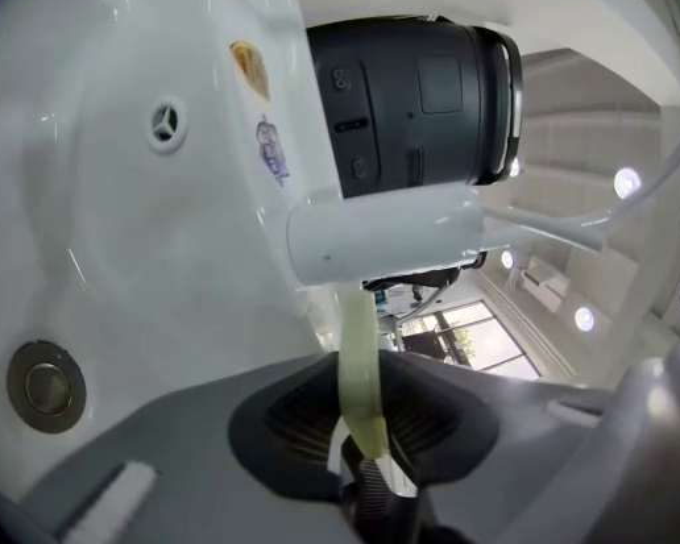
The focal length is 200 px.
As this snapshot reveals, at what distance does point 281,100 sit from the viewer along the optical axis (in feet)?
0.375

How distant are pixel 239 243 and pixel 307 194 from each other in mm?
87

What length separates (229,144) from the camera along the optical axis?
72mm

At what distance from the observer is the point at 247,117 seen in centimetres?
8.0

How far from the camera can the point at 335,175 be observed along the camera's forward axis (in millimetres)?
168

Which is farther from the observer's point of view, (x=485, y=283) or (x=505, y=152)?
(x=485, y=283)

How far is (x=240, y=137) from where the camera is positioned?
0.250 feet

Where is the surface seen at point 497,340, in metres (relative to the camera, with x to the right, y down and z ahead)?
(4.507, 2.065, 4.677)

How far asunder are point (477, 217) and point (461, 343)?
652.3cm

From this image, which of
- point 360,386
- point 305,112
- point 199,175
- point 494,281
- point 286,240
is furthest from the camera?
point 494,281

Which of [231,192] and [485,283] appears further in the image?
[485,283]

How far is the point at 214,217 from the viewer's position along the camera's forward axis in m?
0.070

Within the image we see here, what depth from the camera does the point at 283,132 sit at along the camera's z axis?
12.0cm

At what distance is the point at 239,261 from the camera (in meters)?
0.079

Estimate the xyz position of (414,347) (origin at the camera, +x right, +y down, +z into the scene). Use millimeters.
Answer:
(930, 963, 2352)

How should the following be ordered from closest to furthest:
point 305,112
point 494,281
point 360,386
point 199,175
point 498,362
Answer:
1. point 199,175
2. point 360,386
3. point 305,112
4. point 498,362
5. point 494,281

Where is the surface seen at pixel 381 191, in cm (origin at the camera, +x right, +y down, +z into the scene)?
(12.2, -23.8, 55.0)

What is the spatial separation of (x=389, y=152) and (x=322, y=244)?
486 mm

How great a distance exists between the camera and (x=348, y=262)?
0.360 feet

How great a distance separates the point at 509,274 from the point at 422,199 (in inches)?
286.80

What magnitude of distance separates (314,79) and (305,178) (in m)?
0.094

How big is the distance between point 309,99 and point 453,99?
0.491 metres

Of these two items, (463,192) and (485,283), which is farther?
(485,283)
